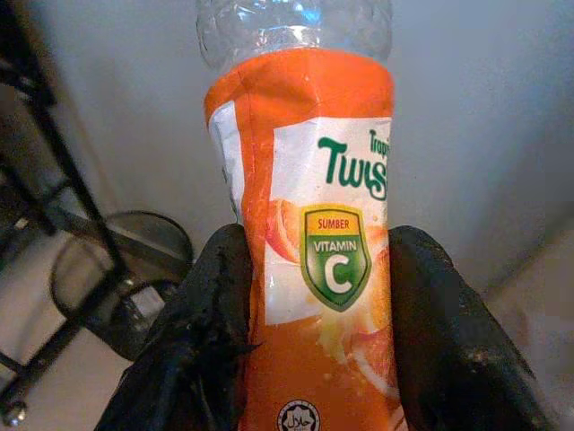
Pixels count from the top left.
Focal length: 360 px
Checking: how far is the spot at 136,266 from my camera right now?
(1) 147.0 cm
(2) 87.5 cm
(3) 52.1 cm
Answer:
2
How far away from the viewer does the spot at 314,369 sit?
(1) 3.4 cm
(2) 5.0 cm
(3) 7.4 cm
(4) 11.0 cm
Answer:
3
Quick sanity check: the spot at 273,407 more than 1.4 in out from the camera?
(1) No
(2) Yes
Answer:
2
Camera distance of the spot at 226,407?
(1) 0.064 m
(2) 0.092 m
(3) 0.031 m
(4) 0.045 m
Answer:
1
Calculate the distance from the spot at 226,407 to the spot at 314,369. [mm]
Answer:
19 mm
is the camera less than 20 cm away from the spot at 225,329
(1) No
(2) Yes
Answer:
2
